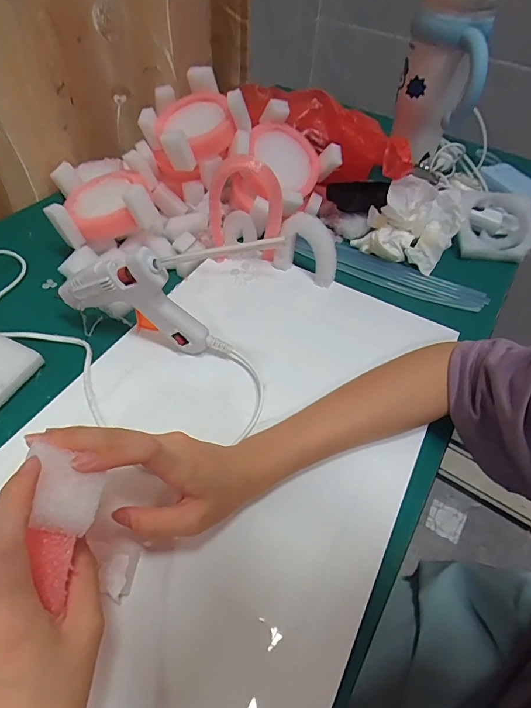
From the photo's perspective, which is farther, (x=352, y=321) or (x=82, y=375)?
(x=352, y=321)

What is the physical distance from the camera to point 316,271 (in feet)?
1.59

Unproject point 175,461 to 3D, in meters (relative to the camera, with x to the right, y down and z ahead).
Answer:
(-0.053, 0.064, 0.245)

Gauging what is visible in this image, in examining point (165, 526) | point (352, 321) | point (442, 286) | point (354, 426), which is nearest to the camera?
point (165, 526)

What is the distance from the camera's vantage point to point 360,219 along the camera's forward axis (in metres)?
0.55

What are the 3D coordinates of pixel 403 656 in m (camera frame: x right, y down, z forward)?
(0.130, 0.284, 0.388)

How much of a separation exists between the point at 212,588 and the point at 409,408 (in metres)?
0.20

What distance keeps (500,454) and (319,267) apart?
10.43 inches

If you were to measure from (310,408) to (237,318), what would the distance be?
0.14 meters

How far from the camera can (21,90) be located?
0.49 metres

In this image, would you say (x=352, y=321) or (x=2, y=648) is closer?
(x=2, y=648)

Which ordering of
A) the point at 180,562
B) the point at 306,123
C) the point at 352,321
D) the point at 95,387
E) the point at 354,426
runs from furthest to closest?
the point at 306,123, the point at 352,321, the point at 95,387, the point at 354,426, the point at 180,562

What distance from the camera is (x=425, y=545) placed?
3.324ft

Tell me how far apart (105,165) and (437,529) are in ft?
3.44

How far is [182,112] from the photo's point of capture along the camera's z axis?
51.2 centimetres

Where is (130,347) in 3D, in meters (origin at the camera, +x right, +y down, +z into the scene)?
(-0.132, -0.006, 0.404)

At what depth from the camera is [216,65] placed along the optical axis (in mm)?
833

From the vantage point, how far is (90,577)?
21.7 centimetres

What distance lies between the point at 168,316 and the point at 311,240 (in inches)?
7.37

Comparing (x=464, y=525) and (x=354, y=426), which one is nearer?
(x=354, y=426)

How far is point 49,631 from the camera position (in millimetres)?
184

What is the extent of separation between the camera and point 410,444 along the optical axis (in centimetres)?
34.9

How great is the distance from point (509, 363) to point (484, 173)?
47.8 cm
